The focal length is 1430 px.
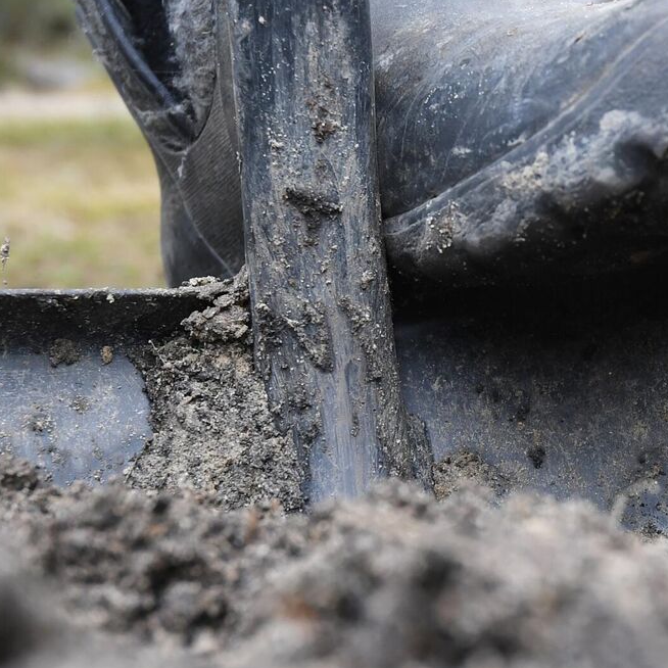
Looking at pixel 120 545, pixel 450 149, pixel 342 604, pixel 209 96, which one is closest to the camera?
pixel 342 604

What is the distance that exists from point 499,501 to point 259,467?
186mm

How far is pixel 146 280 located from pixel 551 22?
161 cm

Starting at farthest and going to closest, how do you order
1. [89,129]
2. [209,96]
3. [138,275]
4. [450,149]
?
[89,129], [138,275], [209,96], [450,149]

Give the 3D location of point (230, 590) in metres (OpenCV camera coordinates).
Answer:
(-0.06, 0.14, 0.81)

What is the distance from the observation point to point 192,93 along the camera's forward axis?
52.6 inches

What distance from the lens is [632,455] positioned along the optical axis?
1.13m

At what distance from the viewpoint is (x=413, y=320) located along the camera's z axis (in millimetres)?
1167

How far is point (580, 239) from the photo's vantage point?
99 cm

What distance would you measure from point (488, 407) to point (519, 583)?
522 millimetres

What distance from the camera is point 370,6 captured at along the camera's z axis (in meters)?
1.22

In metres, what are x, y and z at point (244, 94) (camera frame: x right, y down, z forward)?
(-0.07, -0.19, 1.12)

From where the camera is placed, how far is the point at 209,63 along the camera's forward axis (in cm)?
130

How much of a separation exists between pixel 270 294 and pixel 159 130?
13.5 inches

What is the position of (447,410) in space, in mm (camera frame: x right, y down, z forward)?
(90, 60, 1136)

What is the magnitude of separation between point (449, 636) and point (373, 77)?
63cm

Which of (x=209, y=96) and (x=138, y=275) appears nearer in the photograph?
(x=209, y=96)

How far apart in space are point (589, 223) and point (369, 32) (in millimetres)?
266

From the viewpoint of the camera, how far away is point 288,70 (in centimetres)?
110

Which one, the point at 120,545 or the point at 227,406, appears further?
the point at 227,406

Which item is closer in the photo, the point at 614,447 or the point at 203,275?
the point at 614,447

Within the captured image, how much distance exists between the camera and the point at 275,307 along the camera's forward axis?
3.65 feet

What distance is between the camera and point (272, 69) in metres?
1.10
